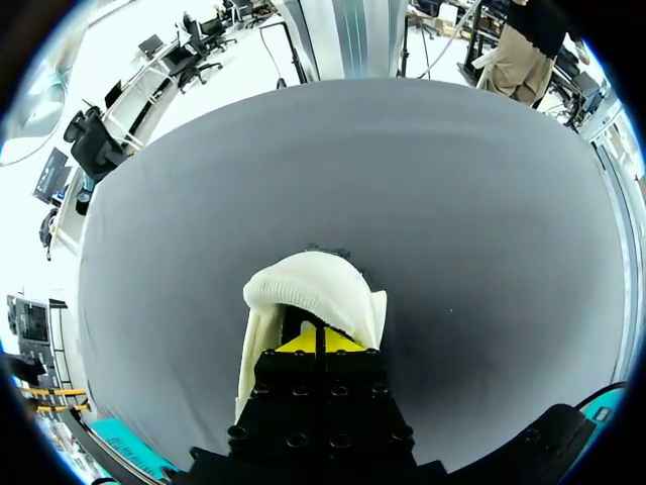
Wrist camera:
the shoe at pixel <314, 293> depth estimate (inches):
3.4
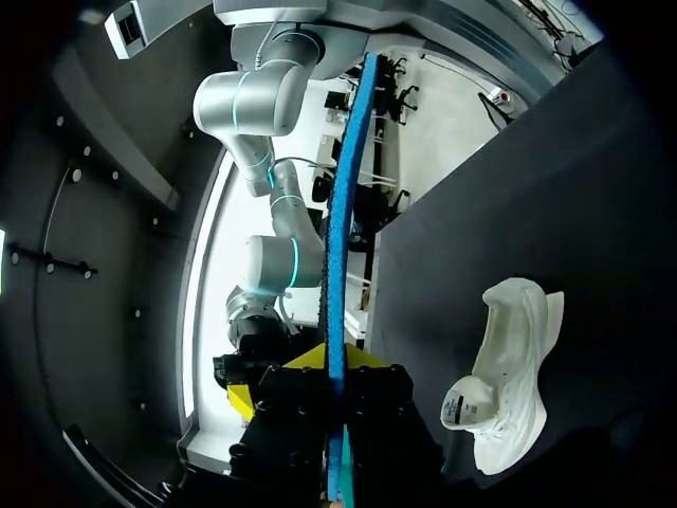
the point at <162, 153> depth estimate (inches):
84.7
